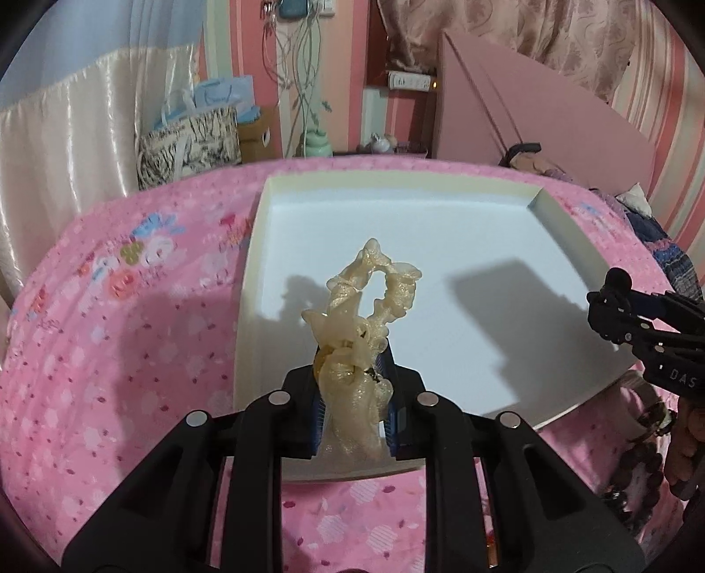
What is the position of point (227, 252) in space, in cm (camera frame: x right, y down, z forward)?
(-10.4, -2.5, 21.2)

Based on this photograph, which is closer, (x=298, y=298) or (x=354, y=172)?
(x=298, y=298)

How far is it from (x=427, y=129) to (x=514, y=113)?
358 mm

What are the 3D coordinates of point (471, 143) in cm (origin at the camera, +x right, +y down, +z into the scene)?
(41.8, -48.9, 80.7)

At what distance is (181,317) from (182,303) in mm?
13

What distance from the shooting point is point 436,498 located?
4.3 cm

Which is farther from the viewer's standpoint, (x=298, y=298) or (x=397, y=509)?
(x=298, y=298)

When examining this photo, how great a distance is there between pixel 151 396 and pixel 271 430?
12.9cm

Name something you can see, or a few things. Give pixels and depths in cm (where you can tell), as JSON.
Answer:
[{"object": "shallow white tray", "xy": [568, 229], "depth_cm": 23.8}, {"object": "dark beaded bracelet", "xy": [638, 462]}, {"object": "pink floral bedspread", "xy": [110, 352]}, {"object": "gold scrunchie", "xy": [365, 318]}]

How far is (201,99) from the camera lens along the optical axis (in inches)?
24.22

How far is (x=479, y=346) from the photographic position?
16.8cm

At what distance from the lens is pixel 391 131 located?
0.898 m

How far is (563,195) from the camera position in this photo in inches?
12.88

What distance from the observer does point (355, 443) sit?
0.257ft

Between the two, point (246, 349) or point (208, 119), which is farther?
point (208, 119)

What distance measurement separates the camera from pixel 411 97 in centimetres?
79.8

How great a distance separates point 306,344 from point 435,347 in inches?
3.21

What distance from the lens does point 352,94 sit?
2.532 ft
